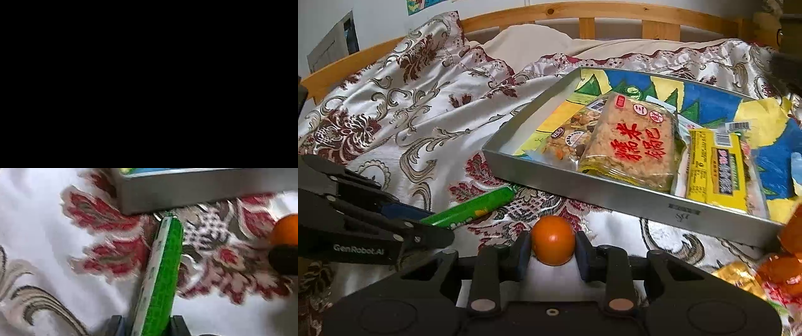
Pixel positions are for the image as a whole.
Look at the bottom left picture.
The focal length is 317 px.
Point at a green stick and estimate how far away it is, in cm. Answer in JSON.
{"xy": [157, 294], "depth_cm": 14.9}
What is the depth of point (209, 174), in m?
0.194
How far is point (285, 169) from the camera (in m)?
0.206
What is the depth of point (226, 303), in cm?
17.3
